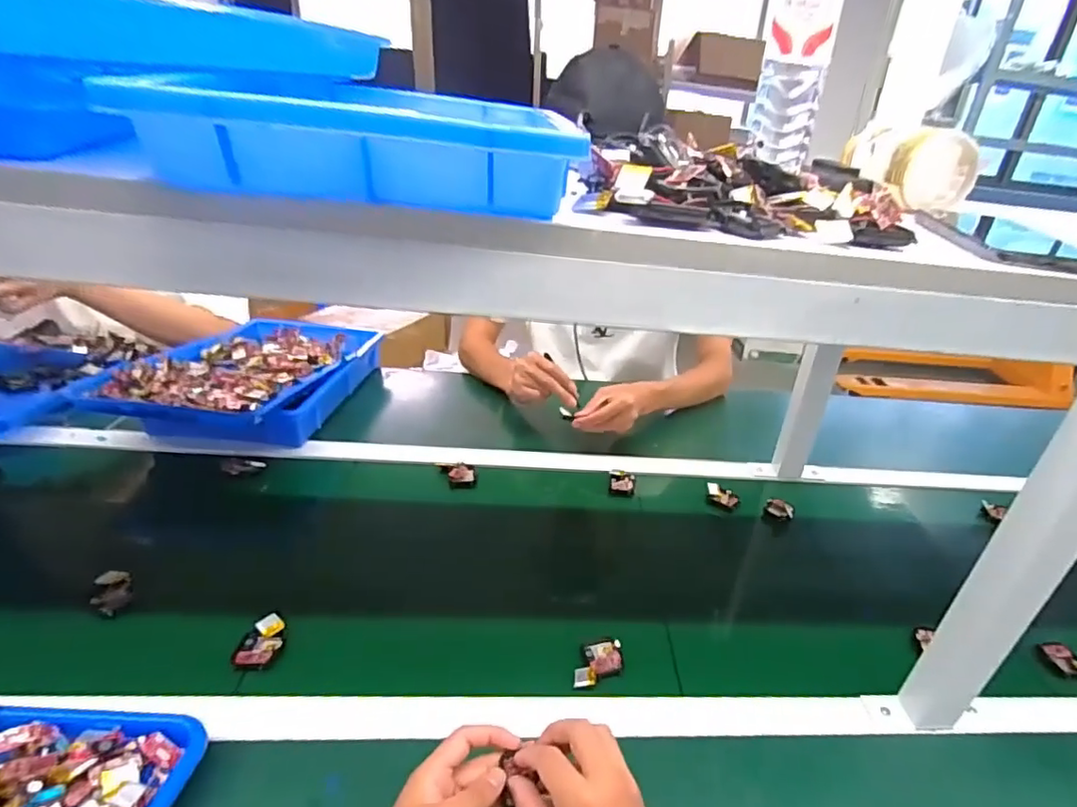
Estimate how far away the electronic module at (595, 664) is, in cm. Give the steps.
Edge pixels: (593, 642), (593, 687)
Real size: about 4.5 cm
Size in pixels = 687 - 642 = 45 px
Focal length: about 580 px
Distance from the camera = focal length * real size / size in pixels = 580 * 4.5 / 45 = 58.0 cm
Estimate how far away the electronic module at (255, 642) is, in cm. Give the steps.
Edge pixels: (280, 616), (237, 670)
Real size: about 6.6 cm
Size in pixels = sqrt((280 - 237)^2 + (670 - 616)^2) = 69 px
Distance from the camera = focal length * real size / size in pixels = 580 * 6.6 / 69 = 55.5 cm
